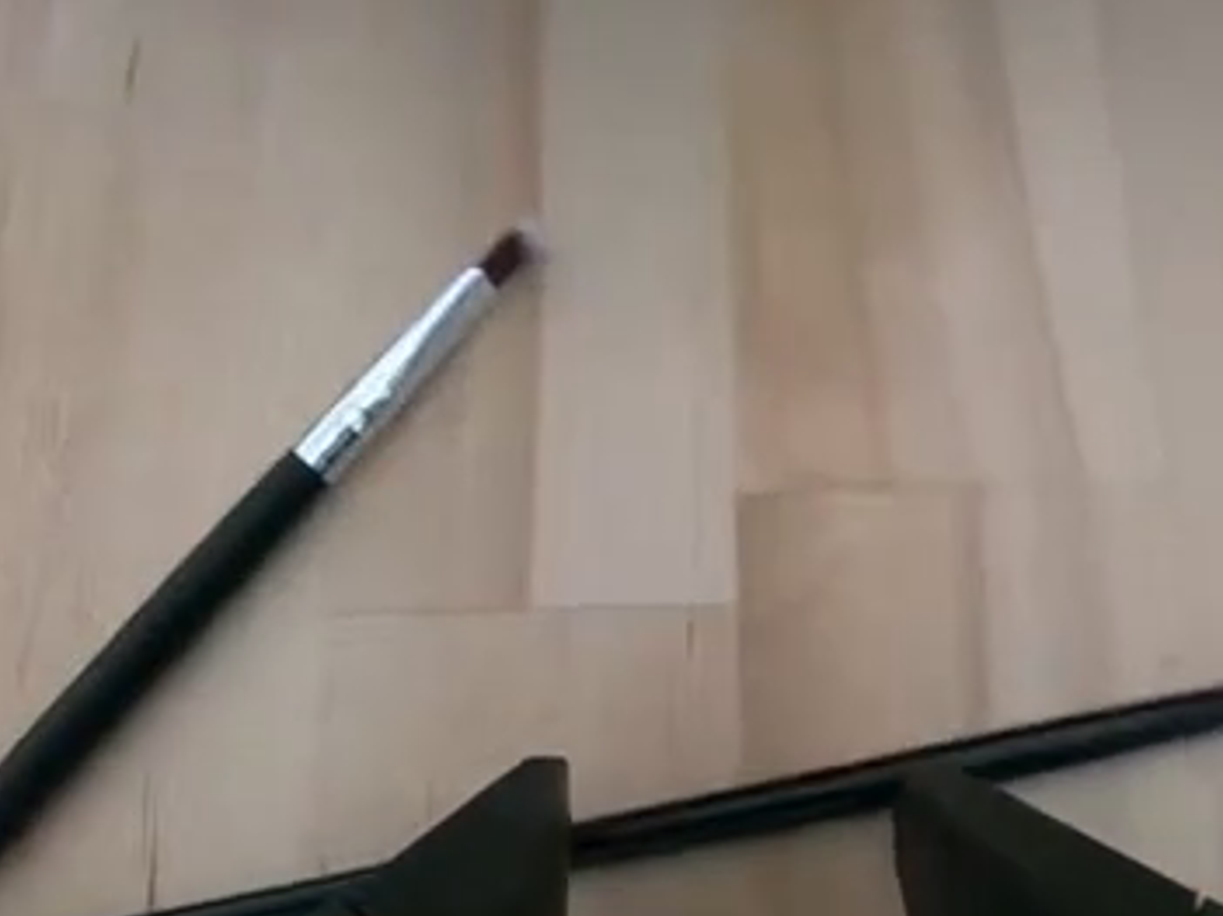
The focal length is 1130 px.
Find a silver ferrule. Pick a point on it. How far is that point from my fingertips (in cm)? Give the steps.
Where the fingertips would meet: at (741, 820), depth ≈ 11.0 cm
Silver ferrule: at (391, 384), depth ≈ 13.4 cm
Ahead = object depth - fingertip depth = 13.4 - 11.0 = 2.4 cm
Right of the fingertips ≈ -3.9 cm
Down from the fingertips ≈ -4.7 cm
Straight-line distance = √(ahead² + right² + down²) = √(2.4² + (-3.9)² + (-4.7)²) = 6.6 cm
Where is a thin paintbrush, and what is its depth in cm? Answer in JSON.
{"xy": [792, 802], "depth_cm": 11.6}
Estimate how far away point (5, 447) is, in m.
0.14
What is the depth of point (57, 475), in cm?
13.6
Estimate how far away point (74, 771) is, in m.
0.12
